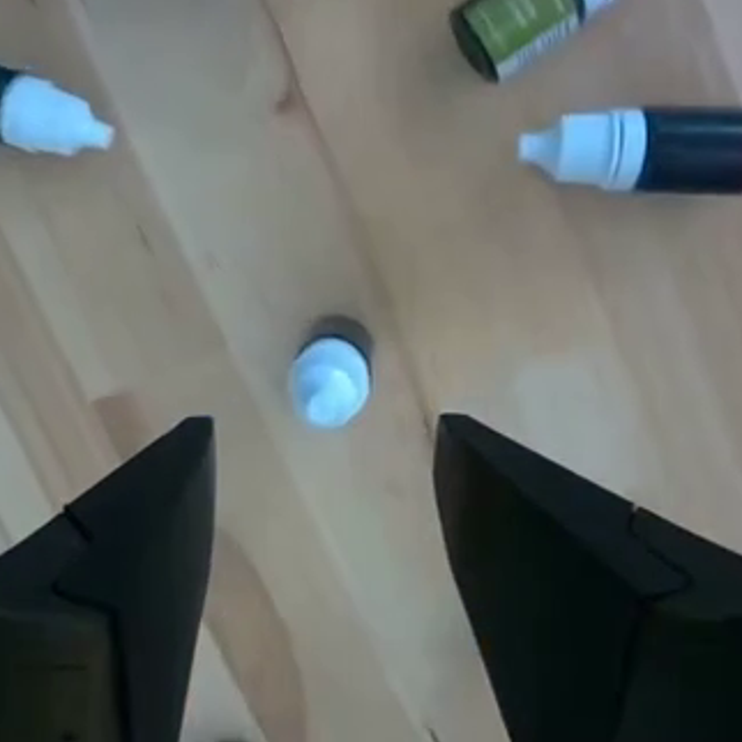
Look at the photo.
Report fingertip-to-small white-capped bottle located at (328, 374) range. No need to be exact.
2 inches
